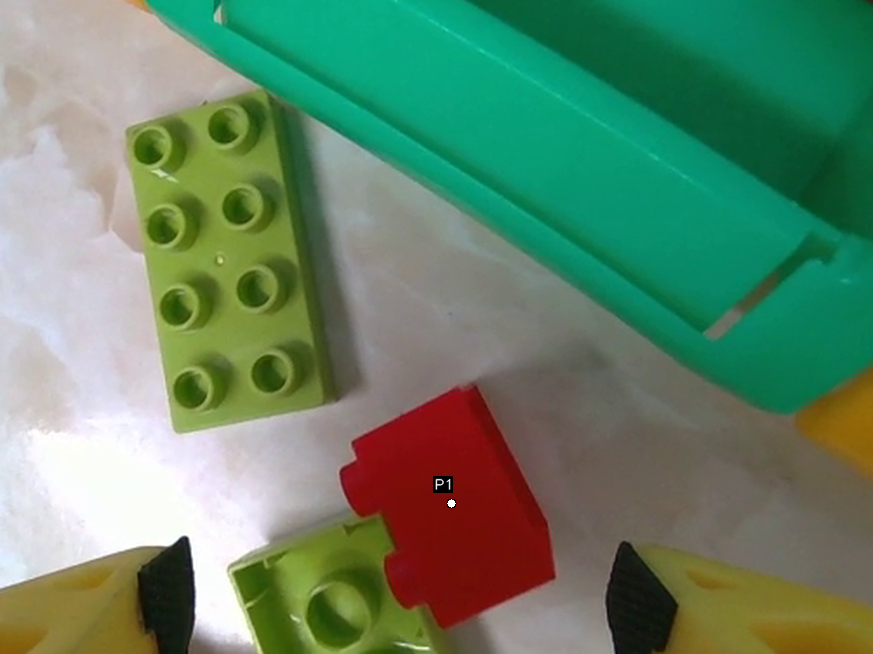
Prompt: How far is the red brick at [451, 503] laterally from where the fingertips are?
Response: 0.3 inches right

